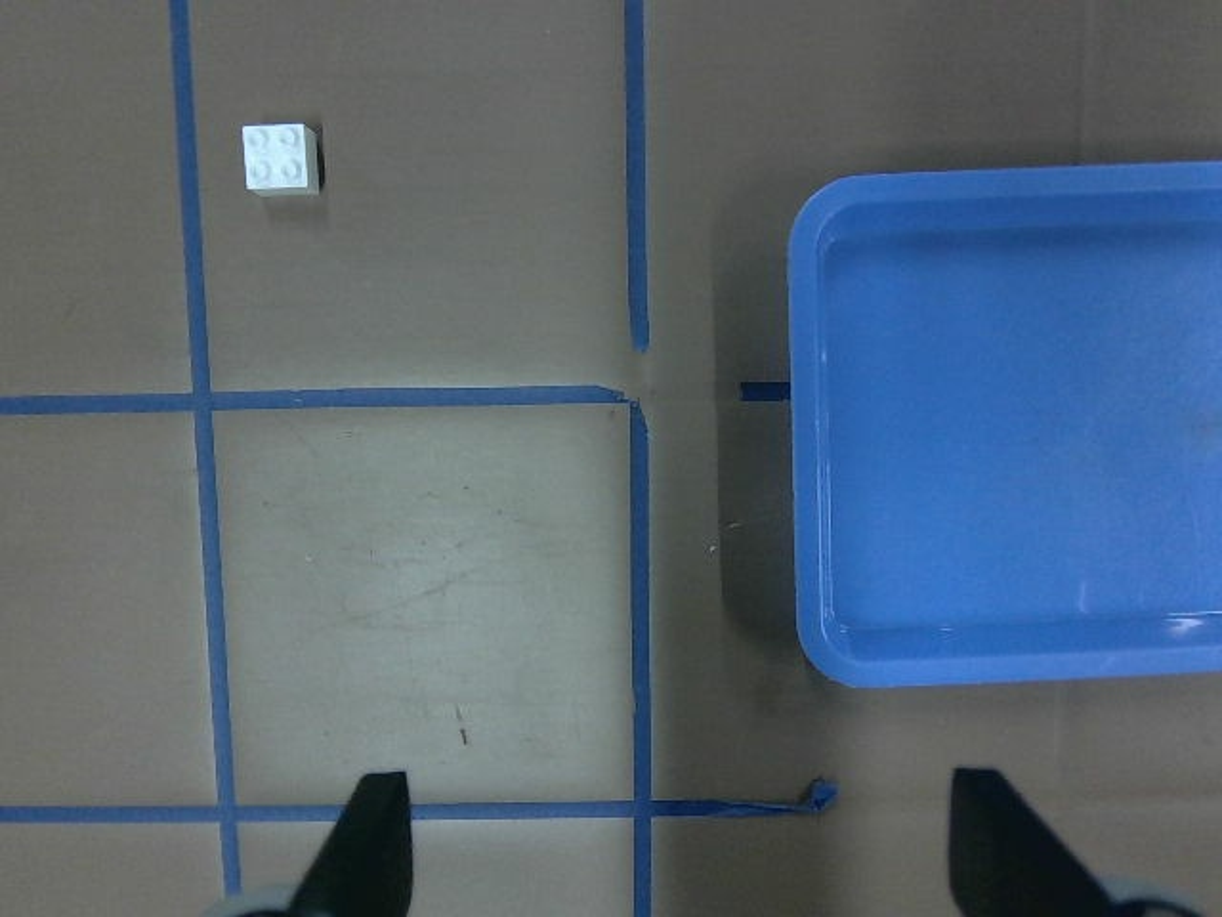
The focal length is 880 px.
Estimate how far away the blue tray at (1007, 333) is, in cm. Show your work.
Physical size ≈ 26.3 cm
Opposite edges: (1004, 171), (1015, 679)
Size in pixels = √((1015 - 1004)² + (679 - 171)²) = 508 px
Distance = focal length × physical size / size in pixels = 880 × 26.3 / 508 = 45.6 cm
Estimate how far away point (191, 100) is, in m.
0.473
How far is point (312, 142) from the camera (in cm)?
47.1
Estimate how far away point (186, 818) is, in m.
0.515
